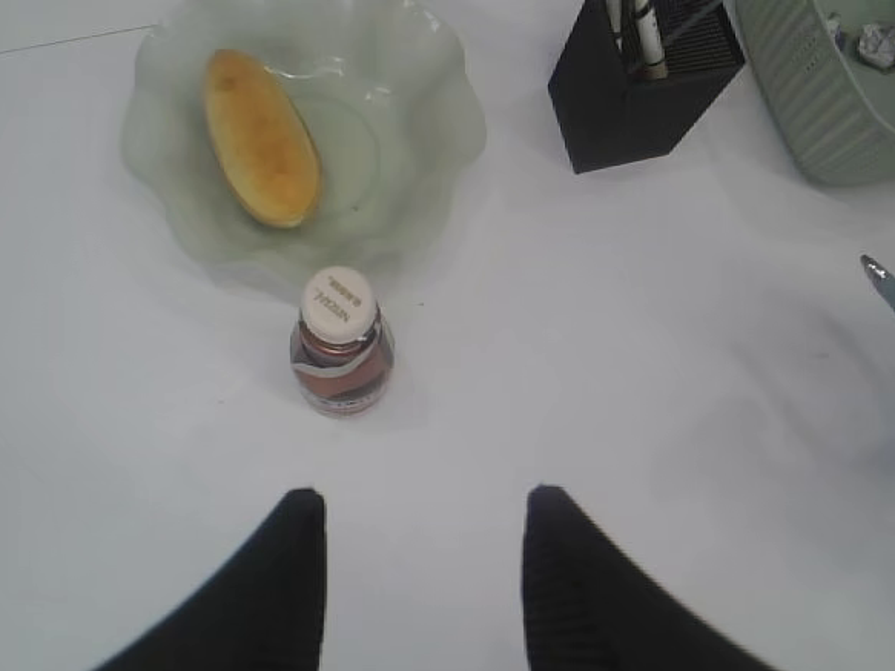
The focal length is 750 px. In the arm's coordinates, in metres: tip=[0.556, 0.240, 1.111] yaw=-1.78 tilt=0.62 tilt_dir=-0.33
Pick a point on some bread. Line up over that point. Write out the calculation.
Bread: at (263, 145)
Spot straight below the gripper: (369, 534)
Error right in the picture ≈ -0.069 m
Error up in the picture ≈ 0.221 m
Picture right, in the arm's axes = (cos(yaw), sin(yaw)) = (cos(-1.78), sin(-1.78)) = (-0.208, -0.978)
Picture up, in the arm's axes = (-sin(yaw), cos(yaw)) = (0.978, -0.208)
Move = error right × picture right + error up × picture up = -0.069 × (-0.208, -0.978) + 0.221 × (0.978, -0.208) = (0.230, 0.022) m
New position = tip + move = (0.556, 0.240) + (0.230, 0.022) = (0.786, 0.262) m
Distance to move = √(0.230² + 0.022²) = 0.231 m
Lined up to begin with (within 0.02 m)? 0.231 ≥ 0.02, so no
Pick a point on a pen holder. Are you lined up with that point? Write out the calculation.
Pen holder: at (617, 115)
Spot straight below the gripper: (369, 534)
Error right in the picture ≈ 0.141 m
Error up in the picture ≈ 0.247 m
Picture right, in the arm's axes = (cos(yaw), sin(yaw)) = (cos(-1.78), sin(-1.78)) = (-0.208, -0.978)
Picture up, in the arm's axes = (-sin(yaw), cos(yaw)) = (0.978, -0.208)
Move = error right × picture right + error up × picture up = 0.141 × (-0.208, -0.978) + 0.247 × (0.978, -0.208) = (0.212, -0.189) m
New position = tip + move = (0.556, 0.240) + (0.212, -0.189) = (0.768, 0.051) m
Distance to move = √(0.212² + (-0.189)²) = 0.284 m
Lined up (within 0.02 m)? 0.284 ≥ 0.02, so no
